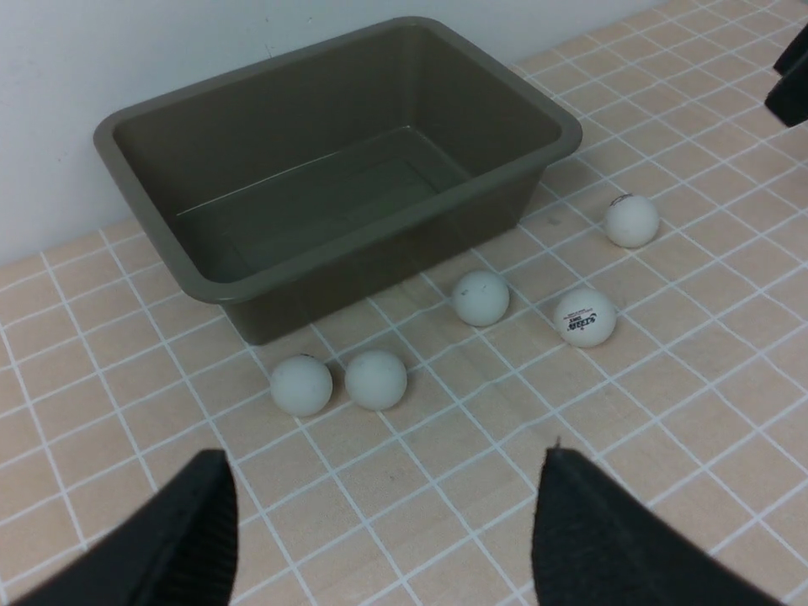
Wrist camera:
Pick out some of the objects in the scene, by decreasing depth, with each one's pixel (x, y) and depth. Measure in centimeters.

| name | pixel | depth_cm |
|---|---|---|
| dark gray plastic bin | [285, 192] | 64.6 |
| white ball | [631, 220] | 56.3 |
| white ball | [481, 298] | 51.4 |
| white ball | [584, 317] | 49.8 |
| white ball | [375, 380] | 47.1 |
| white ball | [301, 385] | 47.0 |

